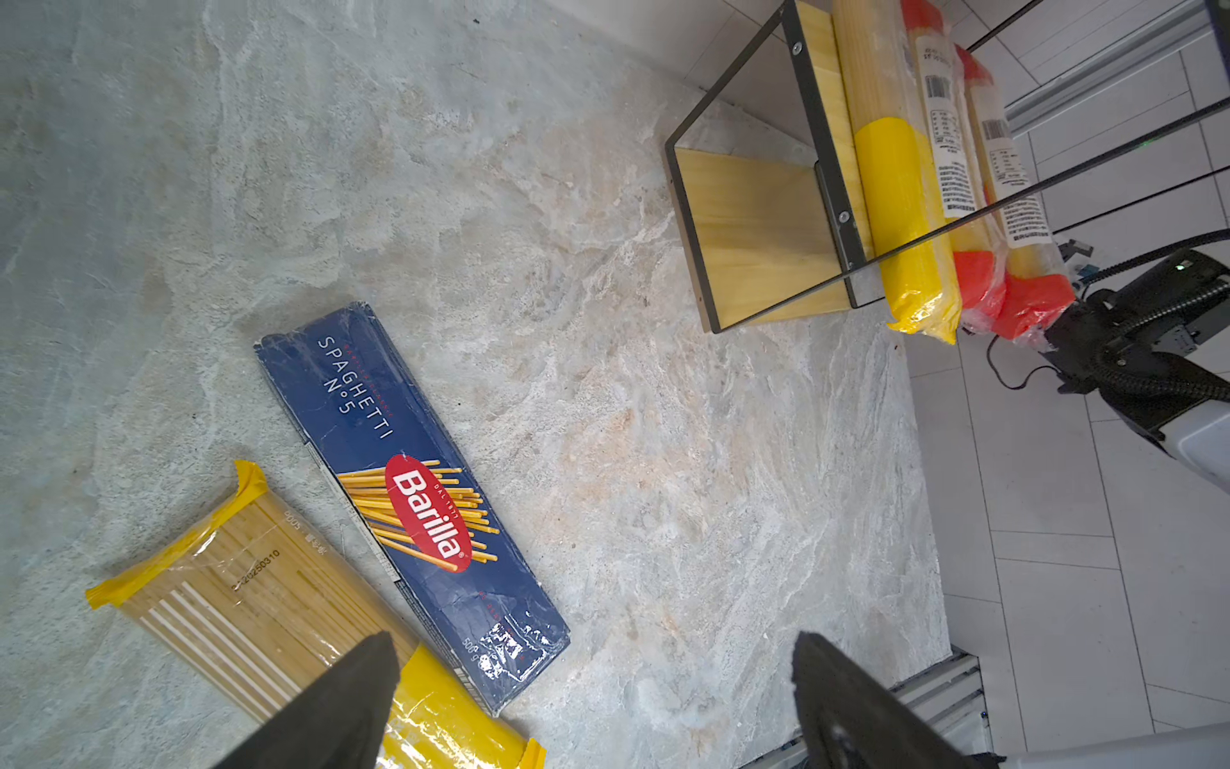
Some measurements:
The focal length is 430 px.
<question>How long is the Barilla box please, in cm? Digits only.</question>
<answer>27.0</answer>
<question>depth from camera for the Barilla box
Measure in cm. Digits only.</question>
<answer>27.7</answer>
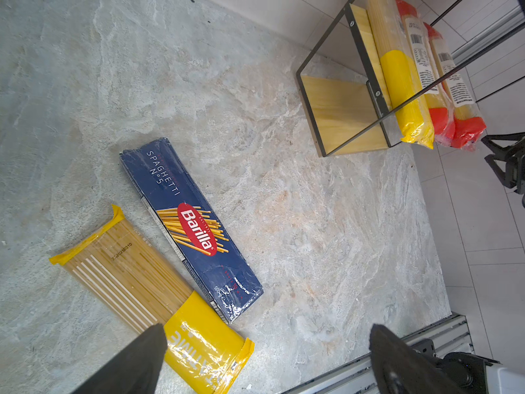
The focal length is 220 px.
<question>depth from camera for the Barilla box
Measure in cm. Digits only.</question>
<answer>31.2</answer>
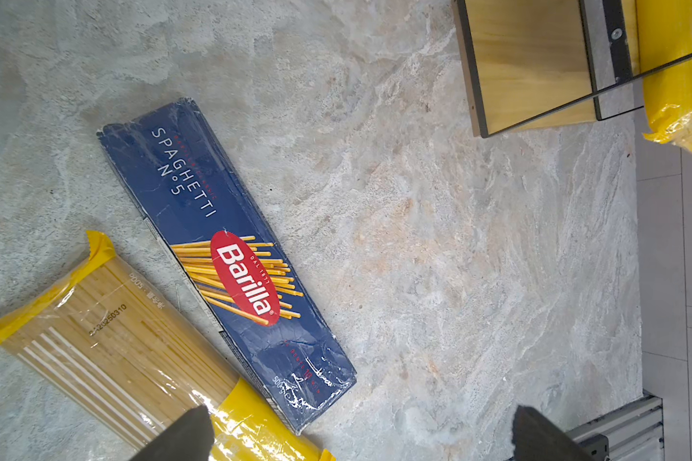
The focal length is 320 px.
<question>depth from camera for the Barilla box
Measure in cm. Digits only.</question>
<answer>24.5</answer>
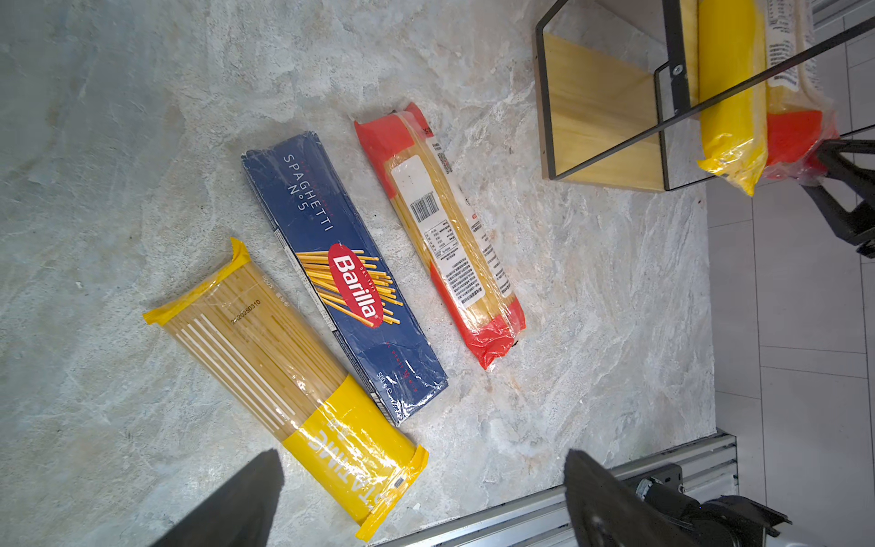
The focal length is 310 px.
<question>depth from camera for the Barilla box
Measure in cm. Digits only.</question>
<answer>27.9</answer>
